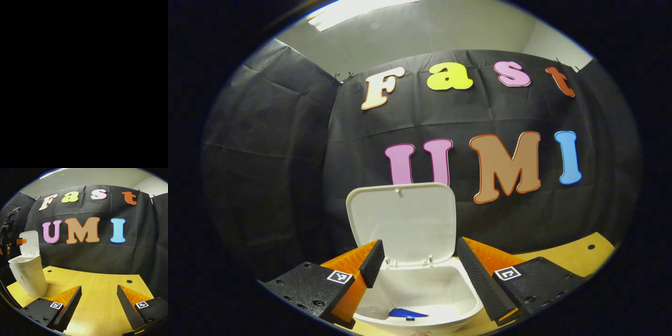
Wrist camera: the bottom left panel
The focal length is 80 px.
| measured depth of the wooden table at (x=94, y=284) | 0.55 metres |
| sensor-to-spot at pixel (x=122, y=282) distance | 0.54 metres |
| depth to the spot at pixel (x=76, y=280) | 0.63 metres |
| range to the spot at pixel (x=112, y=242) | 0.69 metres |
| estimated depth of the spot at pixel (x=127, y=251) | 0.66 metres |
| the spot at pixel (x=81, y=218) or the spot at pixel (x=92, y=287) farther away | the spot at pixel (x=81, y=218) |
